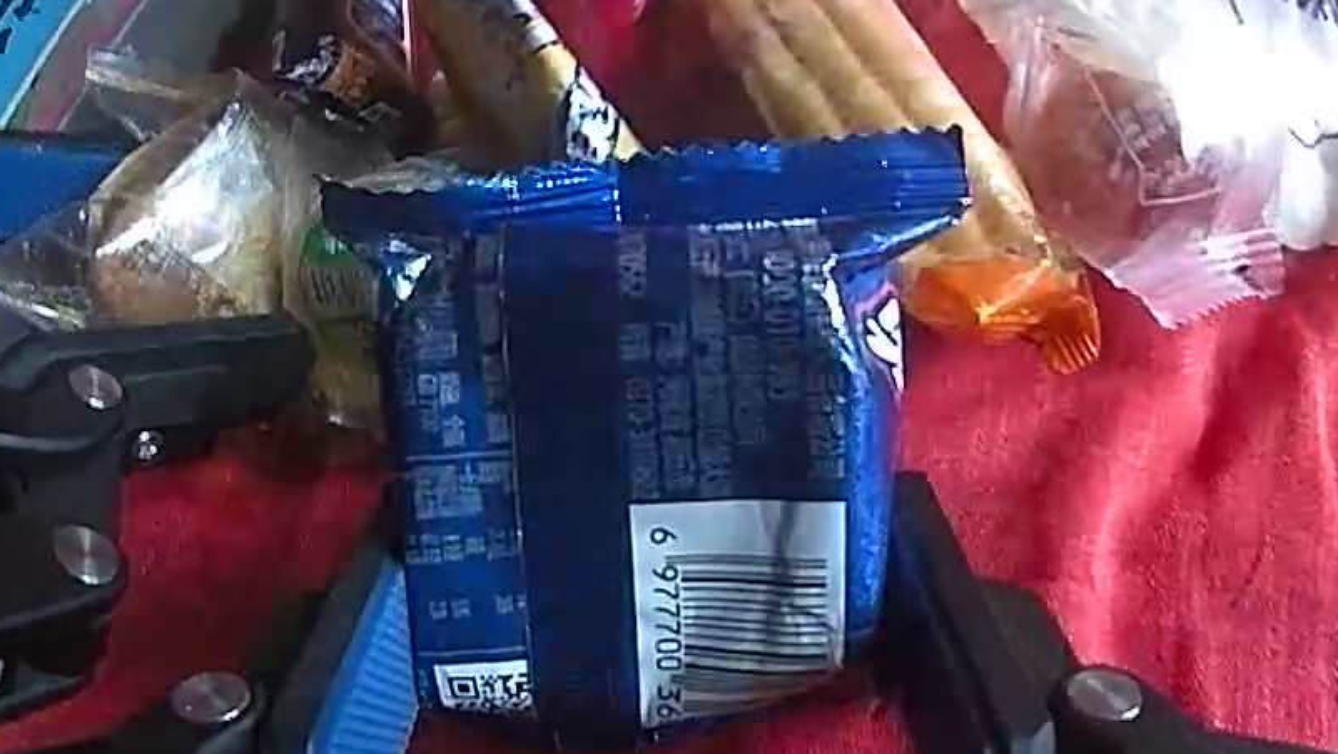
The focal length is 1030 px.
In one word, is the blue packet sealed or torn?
sealed
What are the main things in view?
blue packet, other wrapped items, red cloth, black gripper fingers
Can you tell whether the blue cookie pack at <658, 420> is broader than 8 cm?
No
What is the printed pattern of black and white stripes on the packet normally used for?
scanning to identify the product
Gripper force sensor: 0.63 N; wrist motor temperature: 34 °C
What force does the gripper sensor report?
0.63 N
